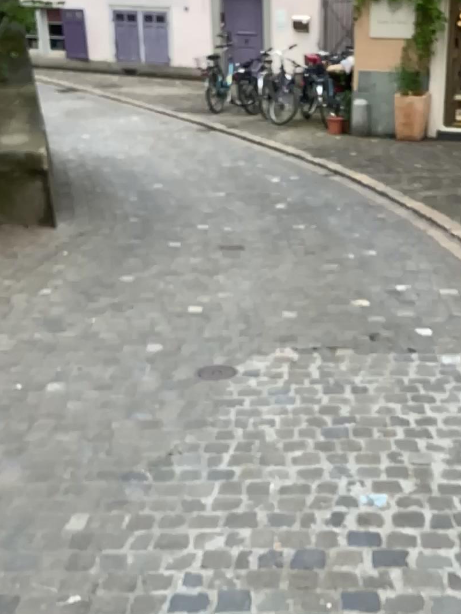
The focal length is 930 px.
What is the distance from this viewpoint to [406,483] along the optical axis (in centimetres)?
300

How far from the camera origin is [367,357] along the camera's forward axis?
4.16 m

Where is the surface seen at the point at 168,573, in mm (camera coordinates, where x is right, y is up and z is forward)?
(-168, -730, 2579)

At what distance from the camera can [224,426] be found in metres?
3.50

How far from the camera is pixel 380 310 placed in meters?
4.88

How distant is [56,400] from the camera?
3.79m

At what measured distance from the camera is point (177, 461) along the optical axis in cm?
323

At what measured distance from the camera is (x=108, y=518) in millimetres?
2882

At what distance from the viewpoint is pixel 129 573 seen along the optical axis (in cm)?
259

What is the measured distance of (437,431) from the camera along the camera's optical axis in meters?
3.37
